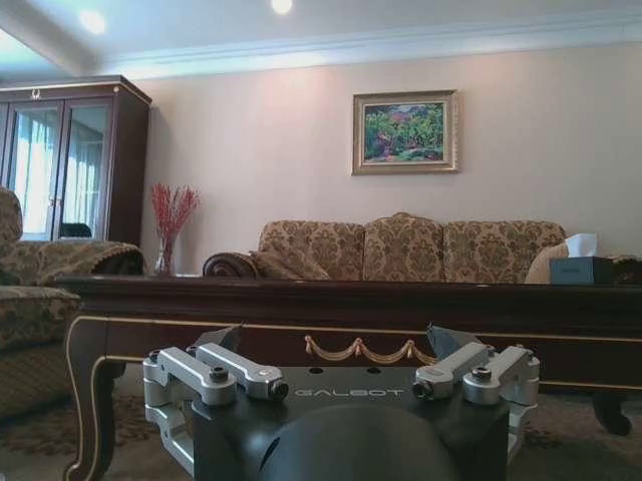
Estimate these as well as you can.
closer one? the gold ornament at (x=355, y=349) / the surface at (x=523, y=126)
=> the gold ornament at (x=355, y=349)
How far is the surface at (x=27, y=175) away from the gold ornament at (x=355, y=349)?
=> about 3.44 metres
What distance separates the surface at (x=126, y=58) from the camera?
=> about 3.53 metres
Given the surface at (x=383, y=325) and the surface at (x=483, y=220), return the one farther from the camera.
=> the surface at (x=483, y=220)
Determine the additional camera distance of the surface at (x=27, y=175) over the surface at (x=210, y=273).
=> about 0.95 metres
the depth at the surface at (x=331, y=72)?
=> about 3.18 metres
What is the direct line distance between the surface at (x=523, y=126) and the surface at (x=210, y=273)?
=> about 2.45 metres
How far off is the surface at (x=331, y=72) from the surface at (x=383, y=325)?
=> about 2.82 metres
